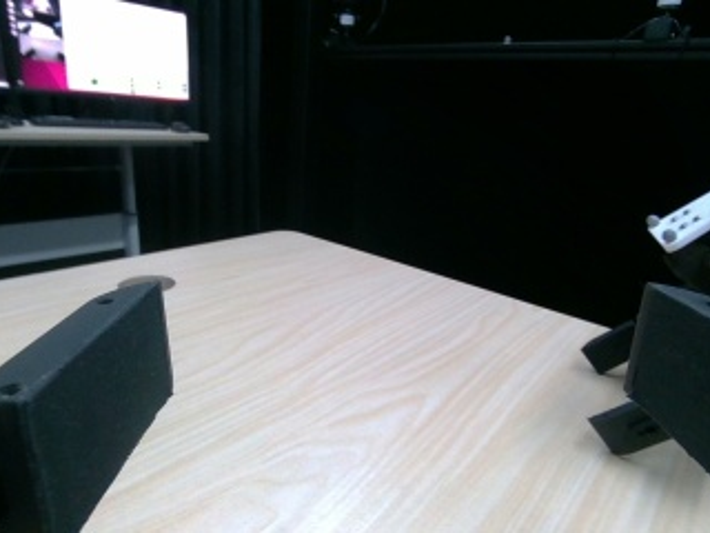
The photo places point column 87, row 180 at a depth of 7 feet.
From where the picture was taken, point column 551, row 29 is about 4 feet away.
Judging by eye, point column 176, row 163 is 8 feet from the camera.
